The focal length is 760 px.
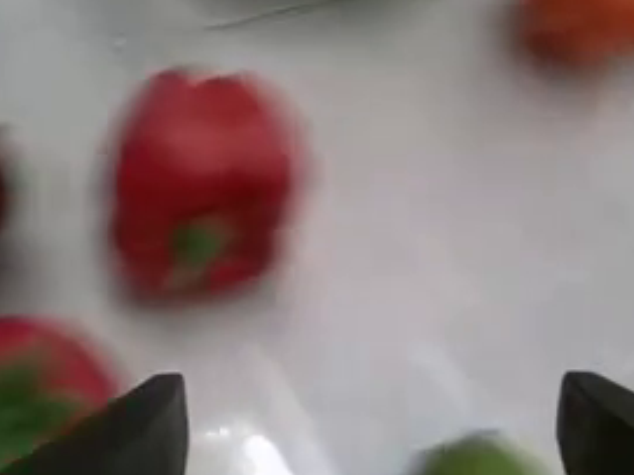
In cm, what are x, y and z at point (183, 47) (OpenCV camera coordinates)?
(-6.0, -8.5, 34.5)

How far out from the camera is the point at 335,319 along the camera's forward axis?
289 mm

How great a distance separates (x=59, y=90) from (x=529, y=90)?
0.707ft

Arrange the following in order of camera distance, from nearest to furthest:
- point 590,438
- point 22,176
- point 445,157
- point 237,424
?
point 590,438 < point 237,424 < point 22,176 < point 445,157

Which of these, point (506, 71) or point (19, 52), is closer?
point (19, 52)

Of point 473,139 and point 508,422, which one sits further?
point 473,139

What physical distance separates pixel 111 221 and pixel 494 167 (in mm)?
172

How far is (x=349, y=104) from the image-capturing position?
345 millimetres

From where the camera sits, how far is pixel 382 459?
26.4cm

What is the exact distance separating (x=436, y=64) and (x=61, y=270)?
0.198 metres

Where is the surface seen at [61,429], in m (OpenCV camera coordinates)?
(-0.066, 0.050, 0.193)

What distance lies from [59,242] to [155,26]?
0.389 ft

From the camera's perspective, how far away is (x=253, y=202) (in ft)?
0.819

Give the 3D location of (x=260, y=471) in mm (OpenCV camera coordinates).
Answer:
(-19, 80, 254)

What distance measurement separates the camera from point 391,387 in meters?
0.278

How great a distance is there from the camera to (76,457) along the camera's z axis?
0.076 m

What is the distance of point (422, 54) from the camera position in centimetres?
36.8

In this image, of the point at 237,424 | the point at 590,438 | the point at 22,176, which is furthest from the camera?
the point at 22,176

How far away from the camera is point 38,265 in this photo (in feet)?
0.915

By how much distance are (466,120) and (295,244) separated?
10.7 cm

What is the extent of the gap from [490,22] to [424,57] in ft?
0.152

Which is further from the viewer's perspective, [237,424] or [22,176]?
[22,176]

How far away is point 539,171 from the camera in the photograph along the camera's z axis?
343mm
